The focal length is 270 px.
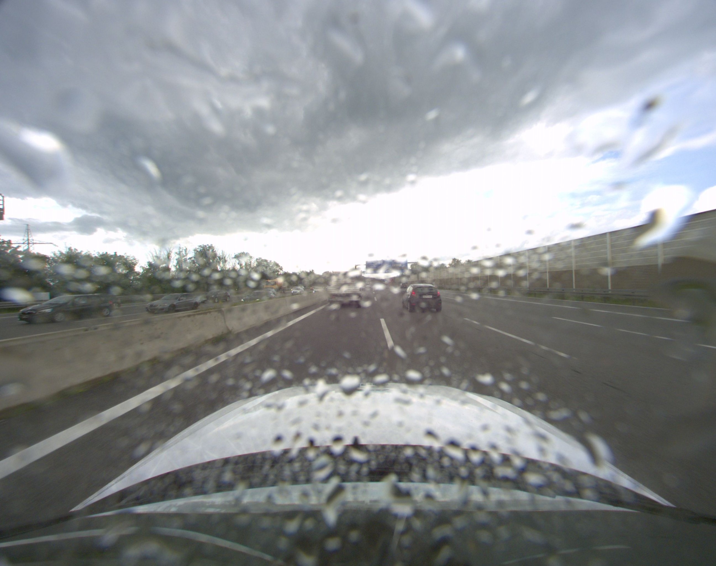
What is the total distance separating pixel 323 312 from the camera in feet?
47.9

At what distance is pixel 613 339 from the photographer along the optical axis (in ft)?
22.5

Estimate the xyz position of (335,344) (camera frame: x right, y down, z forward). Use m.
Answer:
(-0.70, 1.59, 6.83)

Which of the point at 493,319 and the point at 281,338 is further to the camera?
the point at 493,319

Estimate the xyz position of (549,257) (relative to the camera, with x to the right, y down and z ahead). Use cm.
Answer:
(2162, -272, 3104)

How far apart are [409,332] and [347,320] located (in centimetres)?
354

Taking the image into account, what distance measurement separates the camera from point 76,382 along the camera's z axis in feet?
13.1

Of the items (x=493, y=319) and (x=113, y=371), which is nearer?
(x=113, y=371)

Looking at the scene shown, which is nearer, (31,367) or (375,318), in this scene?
(31,367)

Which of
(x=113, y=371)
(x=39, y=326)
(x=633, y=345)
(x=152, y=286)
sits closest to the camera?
(x=113, y=371)

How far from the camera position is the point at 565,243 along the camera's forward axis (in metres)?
28.5

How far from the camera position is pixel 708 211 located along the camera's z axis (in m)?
16.4

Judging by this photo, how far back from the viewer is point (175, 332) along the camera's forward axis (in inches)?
245

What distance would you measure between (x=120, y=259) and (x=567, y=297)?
94652mm

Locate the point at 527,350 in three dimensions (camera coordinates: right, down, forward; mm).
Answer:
(3681, 1509, 5981)

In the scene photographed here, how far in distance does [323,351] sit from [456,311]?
10.2m

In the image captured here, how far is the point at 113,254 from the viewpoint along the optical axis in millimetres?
68008

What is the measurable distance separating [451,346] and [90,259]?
272ft

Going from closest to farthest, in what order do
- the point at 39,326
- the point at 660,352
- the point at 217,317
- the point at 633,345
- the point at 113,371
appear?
1. the point at 113,371
2. the point at 660,352
3. the point at 633,345
4. the point at 217,317
5. the point at 39,326

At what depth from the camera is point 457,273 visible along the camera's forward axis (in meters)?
65.1

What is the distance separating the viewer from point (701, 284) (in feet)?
55.2

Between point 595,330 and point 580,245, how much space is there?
23956 mm

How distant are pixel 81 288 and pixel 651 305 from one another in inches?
3311
